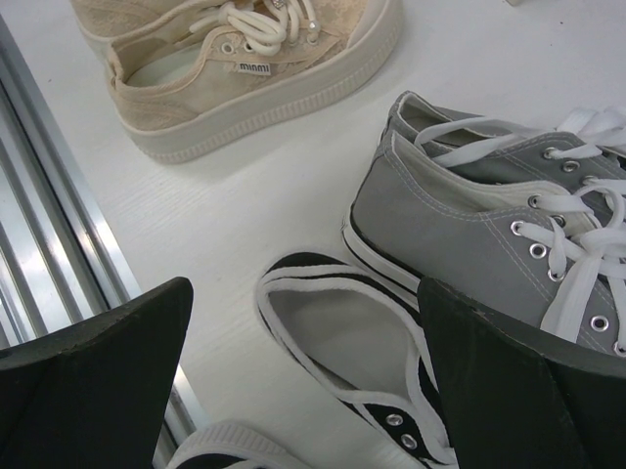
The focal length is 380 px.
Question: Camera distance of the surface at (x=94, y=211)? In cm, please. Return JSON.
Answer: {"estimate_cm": 32.5}

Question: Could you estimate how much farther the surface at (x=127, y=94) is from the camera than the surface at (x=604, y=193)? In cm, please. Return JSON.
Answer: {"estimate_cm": 4.7}

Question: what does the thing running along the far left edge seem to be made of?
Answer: it looks like shiny metal, maybe aluminium.

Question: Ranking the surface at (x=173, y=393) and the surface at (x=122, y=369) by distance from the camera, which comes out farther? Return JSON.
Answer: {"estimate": "surface at (x=173, y=393)"}

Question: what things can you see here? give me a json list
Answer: ["beige sneakers", "grey sneakers with white laces", "black-and-white sneakers", "ridged silver strip", "white surface", "black gripper fingers"]

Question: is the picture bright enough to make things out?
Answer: yes, it's lit well enough to see things clearly, though the picture looks a bit soft.

